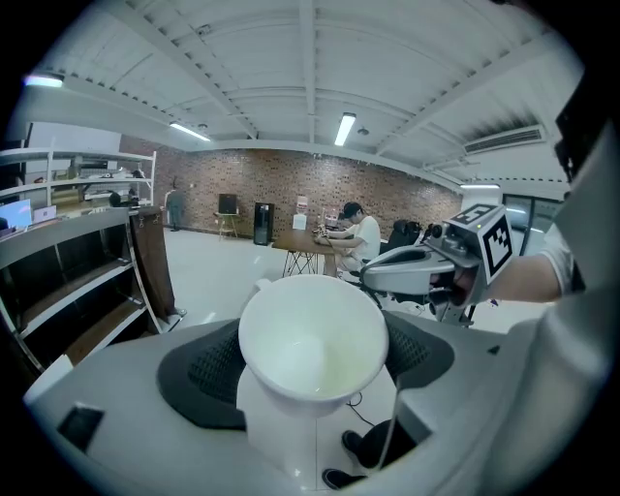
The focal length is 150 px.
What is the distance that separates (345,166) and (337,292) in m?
3.98

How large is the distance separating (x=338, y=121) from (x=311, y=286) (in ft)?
11.40

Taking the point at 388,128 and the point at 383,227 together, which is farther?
the point at 383,227

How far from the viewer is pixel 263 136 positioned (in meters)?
3.16

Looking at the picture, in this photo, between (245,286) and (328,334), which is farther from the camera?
(245,286)

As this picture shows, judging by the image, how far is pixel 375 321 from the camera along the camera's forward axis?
7.2cm

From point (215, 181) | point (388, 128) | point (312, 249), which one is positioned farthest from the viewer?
point (215, 181)

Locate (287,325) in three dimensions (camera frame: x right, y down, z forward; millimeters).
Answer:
(-13, 43, 74)

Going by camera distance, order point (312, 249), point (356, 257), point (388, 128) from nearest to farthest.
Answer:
point (312, 249) < point (356, 257) < point (388, 128)

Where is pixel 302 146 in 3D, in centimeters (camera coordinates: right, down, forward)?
(-20.6, -248.2, 320.9)

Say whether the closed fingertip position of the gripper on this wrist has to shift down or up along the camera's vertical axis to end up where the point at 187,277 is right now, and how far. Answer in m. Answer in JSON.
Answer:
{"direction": "down", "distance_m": 0.407}

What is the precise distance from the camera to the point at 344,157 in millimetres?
3266

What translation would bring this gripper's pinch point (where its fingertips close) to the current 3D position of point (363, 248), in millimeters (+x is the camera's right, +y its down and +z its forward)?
(588, -30, 1483)

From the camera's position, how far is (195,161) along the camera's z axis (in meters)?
3.27

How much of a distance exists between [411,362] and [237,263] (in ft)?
9.09

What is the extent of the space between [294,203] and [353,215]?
2375 mm

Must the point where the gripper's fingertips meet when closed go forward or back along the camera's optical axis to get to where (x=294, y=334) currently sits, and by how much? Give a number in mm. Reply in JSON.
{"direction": "back", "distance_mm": 38}

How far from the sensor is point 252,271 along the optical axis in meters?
2.30

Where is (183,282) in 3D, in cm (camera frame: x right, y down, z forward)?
(-177.7, 50.3, 162.2)

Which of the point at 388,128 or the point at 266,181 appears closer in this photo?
the point at 388,128

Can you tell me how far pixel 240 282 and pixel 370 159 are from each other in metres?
3.94

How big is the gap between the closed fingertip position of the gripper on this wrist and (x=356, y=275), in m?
1.74

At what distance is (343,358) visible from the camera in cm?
6.4

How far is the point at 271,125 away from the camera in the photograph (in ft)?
9.05

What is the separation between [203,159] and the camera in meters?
3.28

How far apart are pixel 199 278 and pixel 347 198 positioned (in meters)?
3.58

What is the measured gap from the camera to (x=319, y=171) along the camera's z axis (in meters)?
3.43
